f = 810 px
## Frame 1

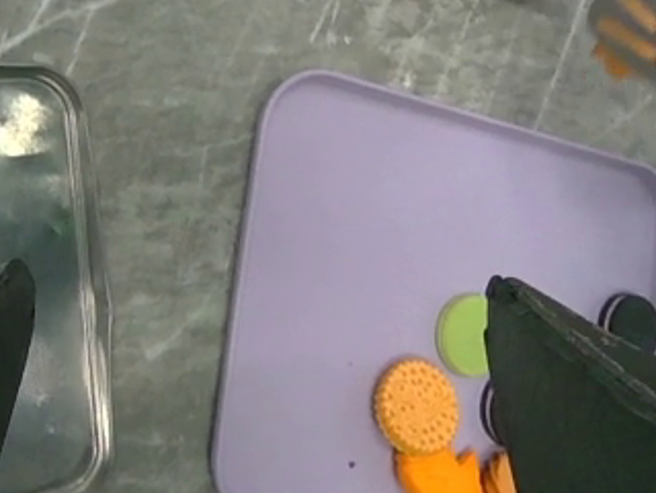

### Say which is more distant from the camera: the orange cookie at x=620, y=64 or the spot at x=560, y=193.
the spot at x=560, y=193

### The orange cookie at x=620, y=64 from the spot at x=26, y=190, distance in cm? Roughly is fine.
27 centimeters

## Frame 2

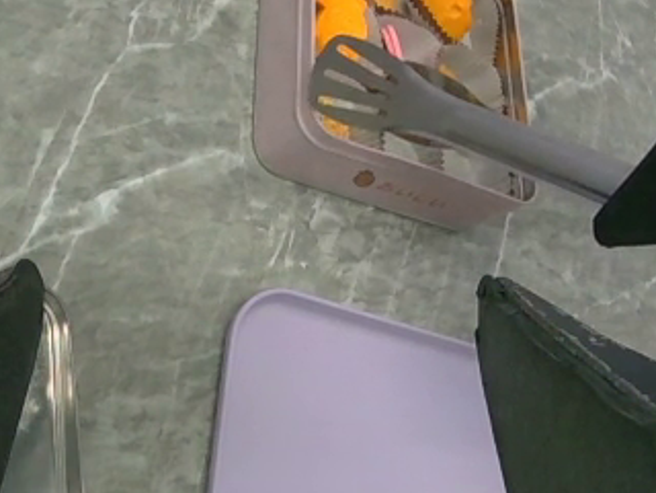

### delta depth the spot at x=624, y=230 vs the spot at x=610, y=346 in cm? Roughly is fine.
22 centimeters

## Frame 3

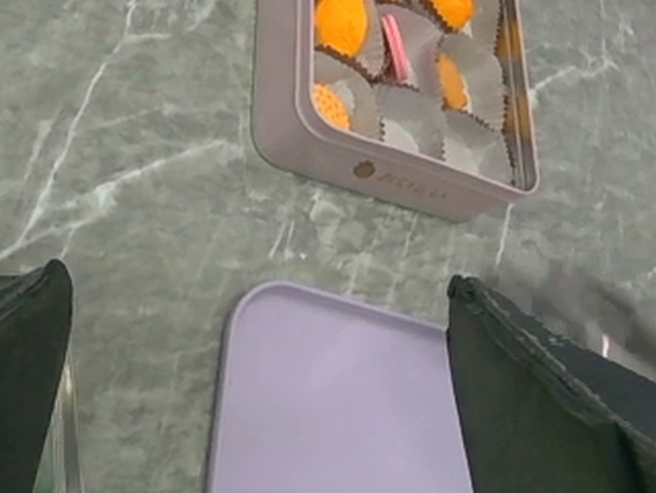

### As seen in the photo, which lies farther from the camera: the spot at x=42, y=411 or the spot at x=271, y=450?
the spot at x=271, y=450

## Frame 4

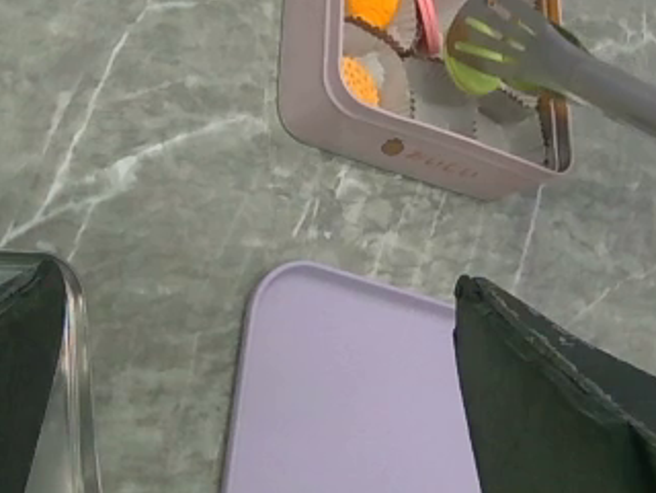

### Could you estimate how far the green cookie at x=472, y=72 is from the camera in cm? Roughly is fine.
46 centimeters

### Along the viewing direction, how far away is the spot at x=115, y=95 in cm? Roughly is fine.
39 centimeters

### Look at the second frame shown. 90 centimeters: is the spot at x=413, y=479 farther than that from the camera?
no

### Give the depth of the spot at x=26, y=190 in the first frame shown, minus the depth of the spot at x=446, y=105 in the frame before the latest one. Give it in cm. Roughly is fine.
-21 centimeters

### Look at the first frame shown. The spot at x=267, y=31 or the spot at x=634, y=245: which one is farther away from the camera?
the spot at x=634, y=245

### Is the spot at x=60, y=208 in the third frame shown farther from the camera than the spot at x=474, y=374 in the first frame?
no

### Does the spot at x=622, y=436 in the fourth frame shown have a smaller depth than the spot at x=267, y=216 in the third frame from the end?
yes

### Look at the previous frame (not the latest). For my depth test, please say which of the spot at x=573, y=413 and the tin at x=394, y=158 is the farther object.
the tin at x=394, y=158

